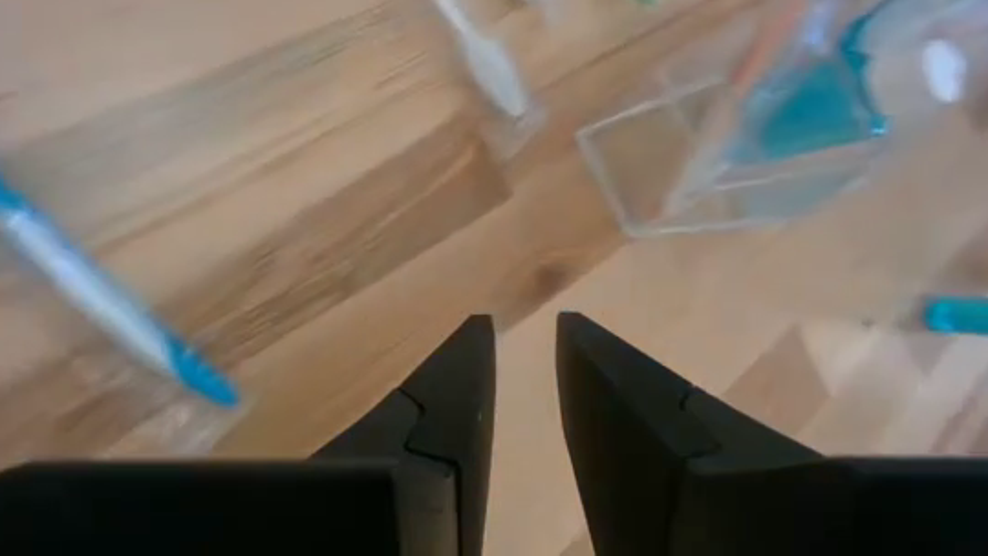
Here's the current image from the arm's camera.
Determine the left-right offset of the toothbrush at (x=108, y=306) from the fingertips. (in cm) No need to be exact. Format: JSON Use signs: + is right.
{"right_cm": -12}
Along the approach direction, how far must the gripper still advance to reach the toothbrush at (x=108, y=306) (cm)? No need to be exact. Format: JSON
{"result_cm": 6}
